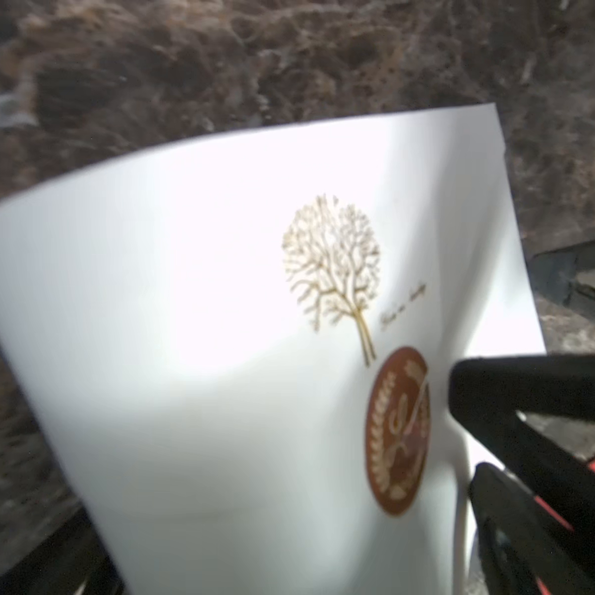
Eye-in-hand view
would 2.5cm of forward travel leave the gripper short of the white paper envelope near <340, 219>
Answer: No.
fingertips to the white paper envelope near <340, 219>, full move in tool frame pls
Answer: 0.8cm right, 6.7cm up, 1.0cm forward.
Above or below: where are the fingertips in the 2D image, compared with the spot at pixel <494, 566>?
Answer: Above.
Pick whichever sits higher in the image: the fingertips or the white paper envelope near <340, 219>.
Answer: The white paper envelope near <340, 219>.
